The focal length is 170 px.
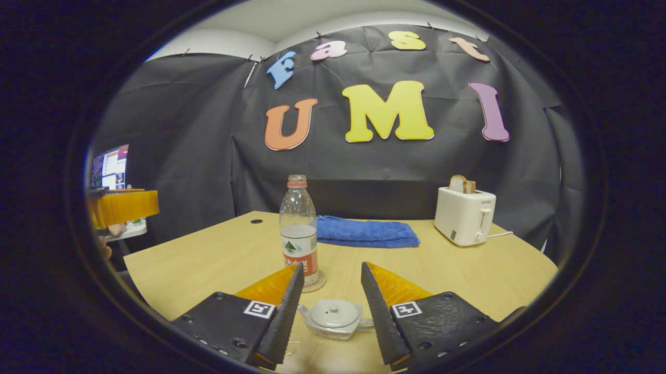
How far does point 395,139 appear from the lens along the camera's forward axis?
56.6 centimetres

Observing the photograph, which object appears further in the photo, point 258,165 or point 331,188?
point 258,165

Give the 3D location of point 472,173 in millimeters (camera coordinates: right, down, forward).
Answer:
(504, -70, 455)

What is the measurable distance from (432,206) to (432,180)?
114 mm

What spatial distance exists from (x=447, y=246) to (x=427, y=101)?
587 millimetres

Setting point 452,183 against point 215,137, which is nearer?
point 452,183

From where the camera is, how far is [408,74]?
497mm

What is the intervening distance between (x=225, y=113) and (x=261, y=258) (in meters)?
0.99

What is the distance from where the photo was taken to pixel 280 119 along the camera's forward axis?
0.77 metres

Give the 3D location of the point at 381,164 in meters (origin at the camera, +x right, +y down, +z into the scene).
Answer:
(0.172, -0.108, 0.597)

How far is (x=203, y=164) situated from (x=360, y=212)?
0.87 m

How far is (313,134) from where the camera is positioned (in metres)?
0.70

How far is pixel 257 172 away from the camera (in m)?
0.81

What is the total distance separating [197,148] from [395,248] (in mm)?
1052

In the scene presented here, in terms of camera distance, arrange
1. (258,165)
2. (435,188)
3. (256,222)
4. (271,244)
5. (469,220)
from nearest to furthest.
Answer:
1. (469,220)
2. (271,244)
3. (435,188)
4. (256,222)
5. (258,165)

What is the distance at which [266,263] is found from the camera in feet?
1.10

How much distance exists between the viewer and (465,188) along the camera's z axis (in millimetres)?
381

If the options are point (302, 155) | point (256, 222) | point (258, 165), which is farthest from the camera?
point (258, 165)

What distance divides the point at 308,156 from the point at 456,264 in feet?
2.27

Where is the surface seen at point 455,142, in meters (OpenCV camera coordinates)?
(0.432, -0.198, 0.461)

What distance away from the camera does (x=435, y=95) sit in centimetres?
46.2

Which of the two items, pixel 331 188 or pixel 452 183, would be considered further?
pixel 331 188

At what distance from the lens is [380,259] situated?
353 millimetres
